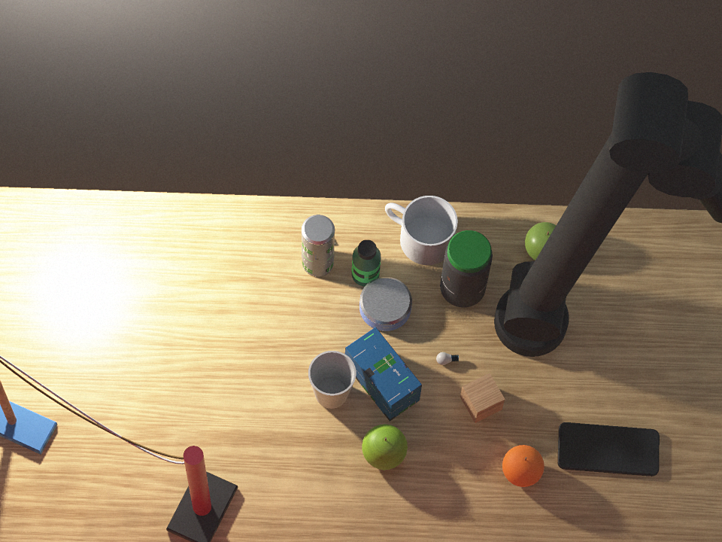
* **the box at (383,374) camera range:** 3.0 m
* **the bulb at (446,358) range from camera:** 3.1 m
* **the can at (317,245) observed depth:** 3.0 m
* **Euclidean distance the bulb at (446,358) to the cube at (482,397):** 0.1 m
